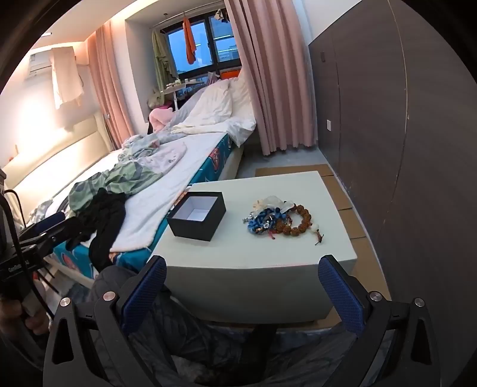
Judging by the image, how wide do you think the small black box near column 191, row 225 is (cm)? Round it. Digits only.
13
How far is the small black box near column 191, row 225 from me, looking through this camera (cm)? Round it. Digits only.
39
